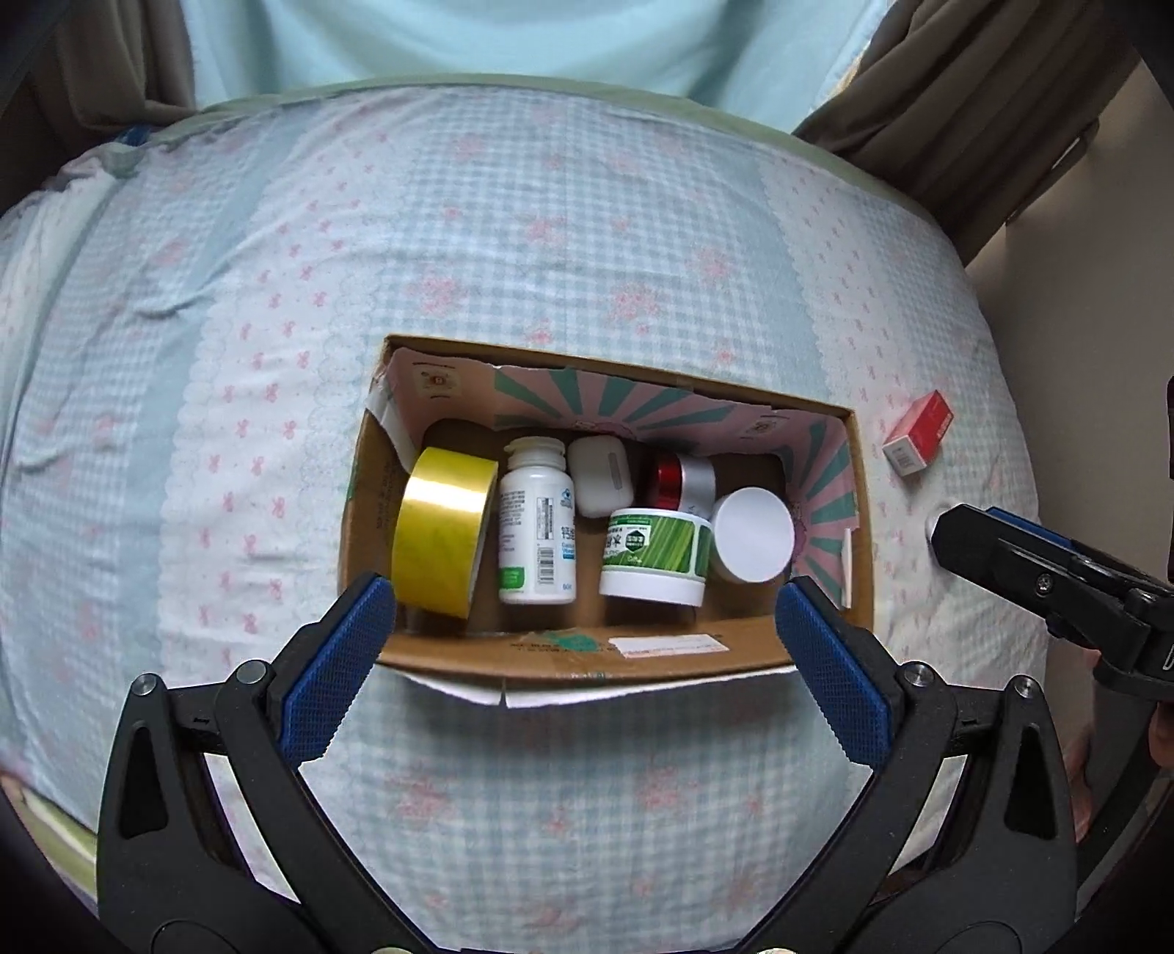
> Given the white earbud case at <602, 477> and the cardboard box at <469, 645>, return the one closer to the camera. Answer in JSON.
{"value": "cardboard box"}
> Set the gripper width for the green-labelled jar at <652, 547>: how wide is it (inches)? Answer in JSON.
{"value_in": 2.6}
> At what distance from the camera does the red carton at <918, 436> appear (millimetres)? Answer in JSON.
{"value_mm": 374}
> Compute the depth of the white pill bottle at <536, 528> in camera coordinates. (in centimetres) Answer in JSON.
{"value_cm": 26.7}
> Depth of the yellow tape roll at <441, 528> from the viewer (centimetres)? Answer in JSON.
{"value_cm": 21.1}
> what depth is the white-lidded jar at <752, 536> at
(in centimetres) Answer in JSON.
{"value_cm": 29.9}
